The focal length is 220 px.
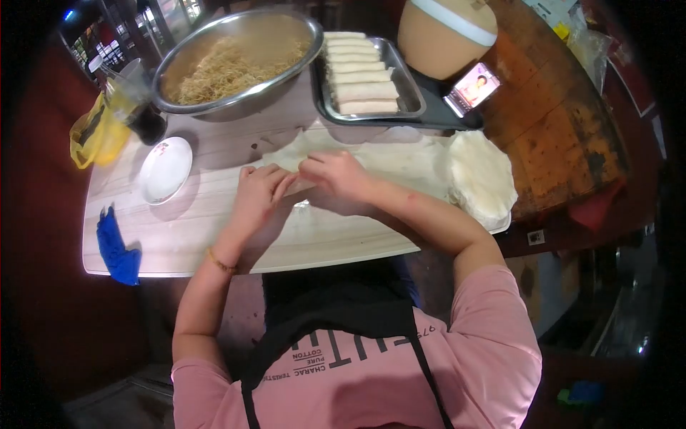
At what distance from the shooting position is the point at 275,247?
0.365m

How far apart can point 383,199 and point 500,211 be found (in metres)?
0.284

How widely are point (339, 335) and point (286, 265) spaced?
17.3 cm

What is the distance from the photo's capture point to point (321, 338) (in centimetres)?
22.8

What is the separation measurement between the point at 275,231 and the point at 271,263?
57mm

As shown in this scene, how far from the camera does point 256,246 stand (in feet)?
1.131

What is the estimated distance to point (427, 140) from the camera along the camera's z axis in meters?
0.453

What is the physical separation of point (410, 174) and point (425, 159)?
60 mm

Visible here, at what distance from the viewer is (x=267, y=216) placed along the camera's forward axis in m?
0.331

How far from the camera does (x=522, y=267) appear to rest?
1.247 m

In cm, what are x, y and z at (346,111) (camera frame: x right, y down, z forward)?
(1.5, -19.0, 37.1)

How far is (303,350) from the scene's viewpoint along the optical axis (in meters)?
0.213

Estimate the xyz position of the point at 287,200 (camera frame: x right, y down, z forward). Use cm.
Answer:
(-8.6, -2.4, 35.9)

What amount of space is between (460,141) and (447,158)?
58 millimetres

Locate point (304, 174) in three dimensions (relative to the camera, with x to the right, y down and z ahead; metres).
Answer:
(-0.054, -0.064, 0.342)

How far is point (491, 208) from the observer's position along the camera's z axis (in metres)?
0.382

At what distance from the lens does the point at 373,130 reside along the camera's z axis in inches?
17.22

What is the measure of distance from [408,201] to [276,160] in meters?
0.251
